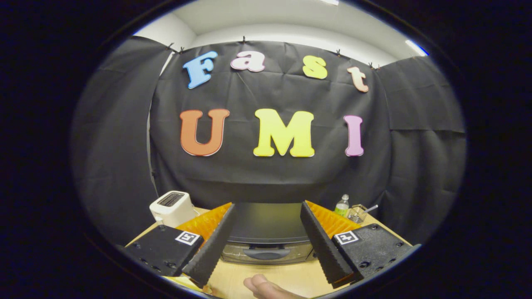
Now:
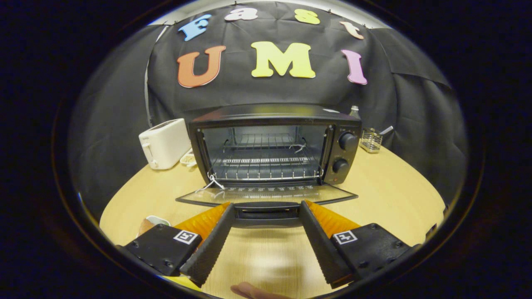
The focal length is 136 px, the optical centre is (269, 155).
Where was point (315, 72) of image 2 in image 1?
[315, 149]
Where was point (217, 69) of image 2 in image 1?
[219, 141]
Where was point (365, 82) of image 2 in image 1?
[361, 152]
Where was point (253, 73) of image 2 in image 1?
[255, 151]
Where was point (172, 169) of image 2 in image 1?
hidden
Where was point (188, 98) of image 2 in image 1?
[191, 165]
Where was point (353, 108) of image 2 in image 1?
[344, 197]
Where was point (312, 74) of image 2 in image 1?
[311, 153]
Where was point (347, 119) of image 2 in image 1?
hidden
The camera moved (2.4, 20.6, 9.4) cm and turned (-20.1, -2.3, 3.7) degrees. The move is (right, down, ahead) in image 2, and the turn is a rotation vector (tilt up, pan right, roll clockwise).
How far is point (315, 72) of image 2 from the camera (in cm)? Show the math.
Match in image 1: (315, 149)
Lens distortion: too large to triangulate
Estimated depth ≈ 56.3 cm
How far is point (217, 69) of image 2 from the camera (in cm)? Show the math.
Match in image 1: (219, 141)
Lens distortion: too large to triangulate
Estimated depth ≈ 53.1 cm
